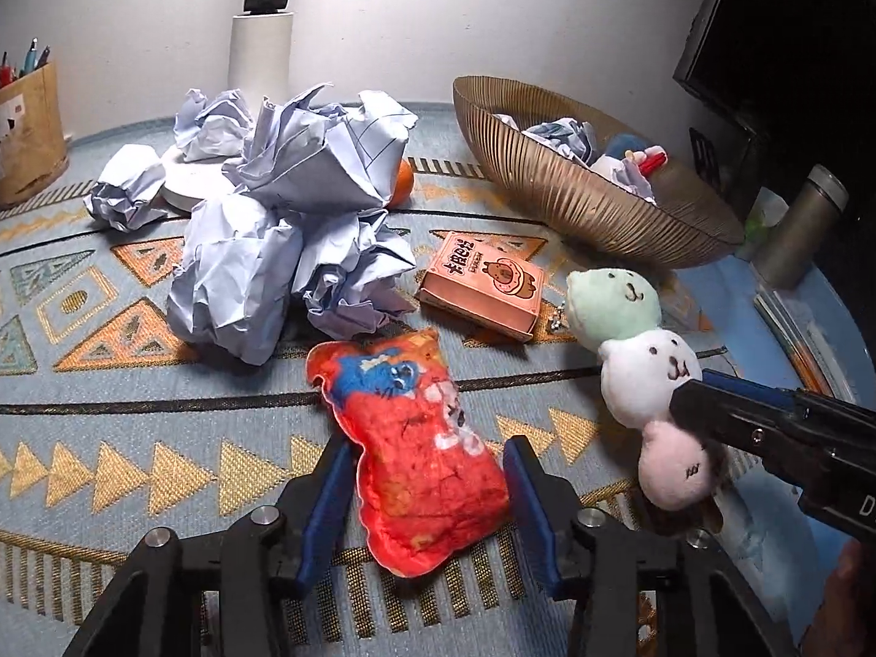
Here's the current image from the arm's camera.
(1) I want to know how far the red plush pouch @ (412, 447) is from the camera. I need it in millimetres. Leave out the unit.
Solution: 111
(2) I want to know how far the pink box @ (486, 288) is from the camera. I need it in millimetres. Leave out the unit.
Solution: 169
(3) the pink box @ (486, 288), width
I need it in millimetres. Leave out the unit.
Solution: 54
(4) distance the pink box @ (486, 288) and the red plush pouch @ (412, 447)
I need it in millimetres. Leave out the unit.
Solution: 87
